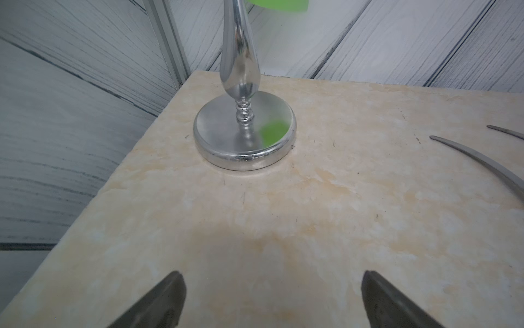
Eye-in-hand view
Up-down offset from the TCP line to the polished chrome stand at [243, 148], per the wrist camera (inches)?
In the wrist camera image, the vertical offset of the polished chrome stand at [243, 148] from the gripper's pointing line is 0.6 in up.
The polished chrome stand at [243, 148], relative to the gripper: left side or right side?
Aligning the TCP with the polished chrome stand at [243, 148] requires a shift to the left.
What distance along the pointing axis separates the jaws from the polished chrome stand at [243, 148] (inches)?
The forward offset of the polished chrome stand at [243, 148] from the gripper's fingertips along the tool axis is 5.5 in.
